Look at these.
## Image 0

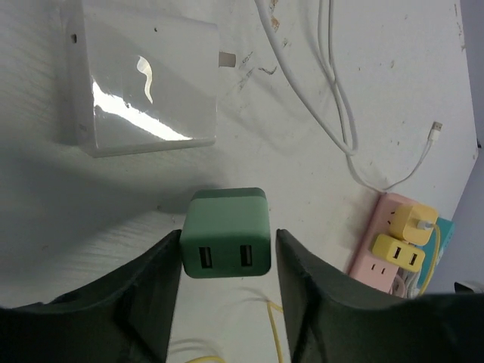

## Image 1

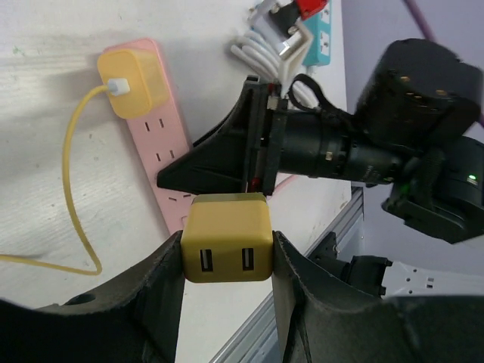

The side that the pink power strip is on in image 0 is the right.
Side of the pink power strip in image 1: left.
